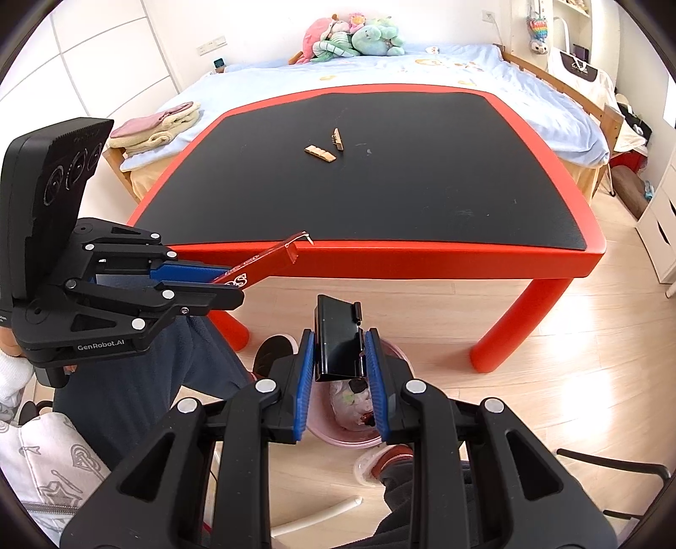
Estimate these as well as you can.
Tell me the distance from the viewpoint to the red-rimmed black table at <423, 258>.
A) 39.8 cm B) 22.4 cm
-> B
Tell me the distance from the viewpoint to the red box at <271, 258>.
A) 11.1 cm B) 7.9 cm C) 15.6 cm D) 22.0 cm
-> C
Tell me the distance from the viewpoint to the small black box at <338, 338>.
A) 23.2 cm B) 12.3 cm
-> B
Tell me the distance from the viewpoint to the spot at pixel <158, 180>.
A) 189.7 cm B) 401.8 cm C) 42.3 cm D) 89.5 cm
-> C
Tell me the distance from the viewpoint to the spot at pixel <241, 186>.
A) 32.4 cm B) 7.9 cm C) 16.0 cm
-> A
Tell me the distance from the viewpoint to the spot at pixel <259, 81>.
A) 47.4 cm B) 195.1 cm C) 96.2 cm
-> C
distance camera the spot at pixel <383, 242>
A) 16.3 cm B) 22.9 cm
-> B
